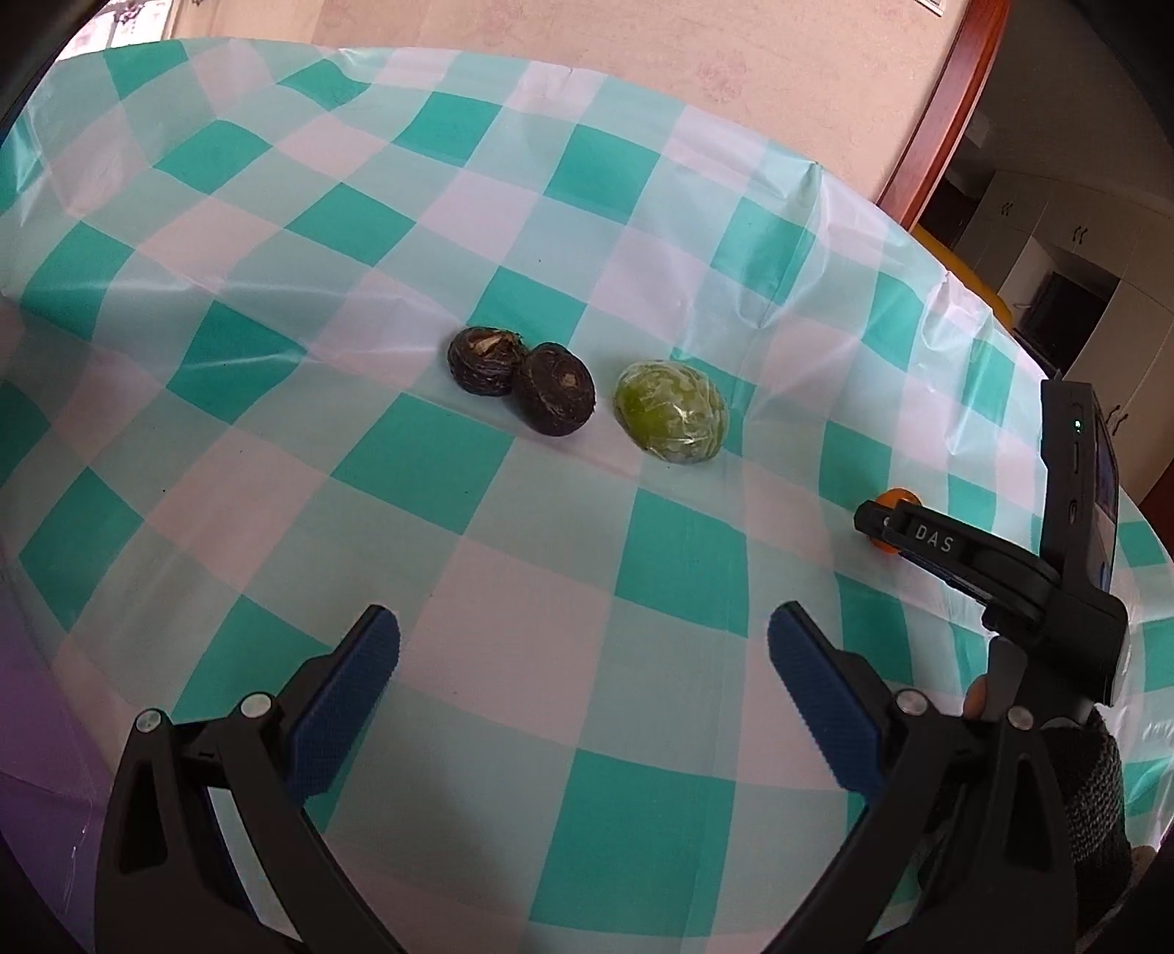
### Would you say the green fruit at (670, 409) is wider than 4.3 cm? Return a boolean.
True

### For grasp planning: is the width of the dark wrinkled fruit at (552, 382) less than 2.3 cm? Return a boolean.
False

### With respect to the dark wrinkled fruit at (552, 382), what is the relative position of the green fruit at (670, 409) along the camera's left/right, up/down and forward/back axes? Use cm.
Right 5.4 cm, down 0.9 cm, forward 1.5 cm

